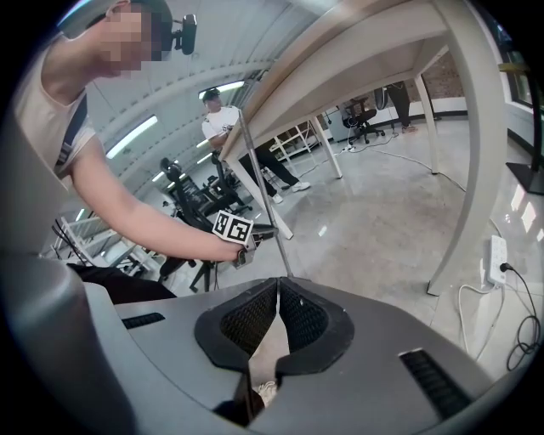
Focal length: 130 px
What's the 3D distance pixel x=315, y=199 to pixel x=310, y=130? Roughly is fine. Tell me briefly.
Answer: Approximately 288 centimeters.
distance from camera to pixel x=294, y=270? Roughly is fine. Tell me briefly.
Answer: 72 centimeters.
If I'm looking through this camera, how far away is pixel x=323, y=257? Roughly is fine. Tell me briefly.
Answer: Roughly 68 centimeters from the viewpoint.
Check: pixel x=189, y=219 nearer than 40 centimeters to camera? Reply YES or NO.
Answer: NO.
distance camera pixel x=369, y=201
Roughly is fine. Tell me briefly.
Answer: Estimated at 77 centimeters.
